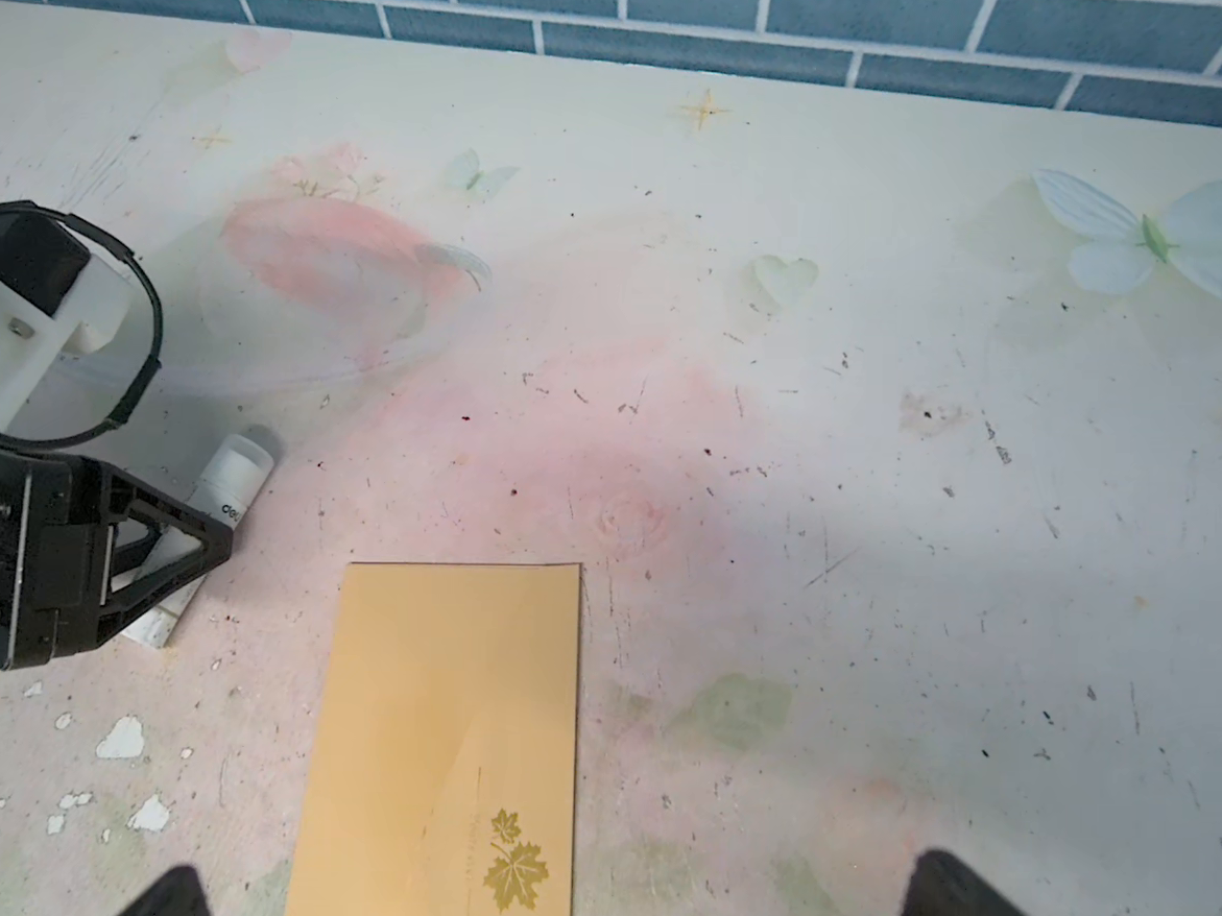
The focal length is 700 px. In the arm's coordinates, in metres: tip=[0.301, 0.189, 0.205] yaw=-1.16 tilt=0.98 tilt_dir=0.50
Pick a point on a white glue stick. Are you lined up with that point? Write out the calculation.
White glue stick: at (242, 464)
Spot straight below the gripper: (608, 906)
Error right in the image ≈ -0.171 m
Error up in the image ≈ 0.179 m
Image right, in the arm's axes = (cos(yaw), sin(yaw)) = (cos(-1.16), sin(-1.16)) = (0.399, -0.917)
Image up, in the arm's axes = (-sin(yaw), cos(yaw)) = (0.917, 0.399)
Move = error right × image right + error up × image up = -0.171 × (0.399, -0.917) + 0.179 × (0.917, 0.399) = (0.096, 0.228) m
Target = tip + move = (0.301, 0.189) + (0.096, 0.228) = (0.397, 0.417) m
Length of the move = √(0.096² + 0.228²) = 0.247 m
Lined up (within 0.02 m)? 0.247 ≥ 0.02, so no
